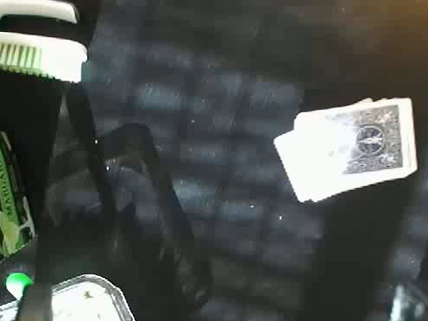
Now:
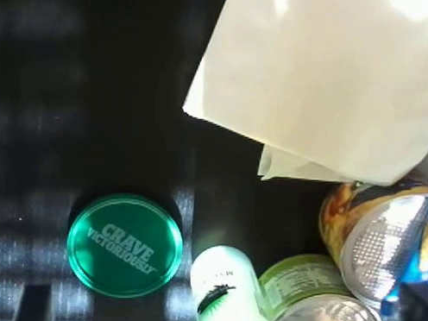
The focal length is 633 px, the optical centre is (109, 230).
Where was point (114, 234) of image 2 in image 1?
out of view
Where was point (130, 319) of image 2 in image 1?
out of view
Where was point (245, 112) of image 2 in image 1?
out of view
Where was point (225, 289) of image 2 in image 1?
out of view
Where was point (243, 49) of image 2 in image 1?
out of view
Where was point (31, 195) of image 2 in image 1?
out of view
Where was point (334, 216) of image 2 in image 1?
out of view
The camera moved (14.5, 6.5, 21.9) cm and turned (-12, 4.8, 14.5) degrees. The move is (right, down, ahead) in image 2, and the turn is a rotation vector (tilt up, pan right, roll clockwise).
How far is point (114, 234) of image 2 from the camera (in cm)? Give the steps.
In image 1: out of view, so can't triangulate
Estimated depth ≈ 47.4 cm
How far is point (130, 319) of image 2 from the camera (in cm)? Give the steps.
In image 1: out of view, so can't triangulate
Estimated depth ≈ 52.2 cm
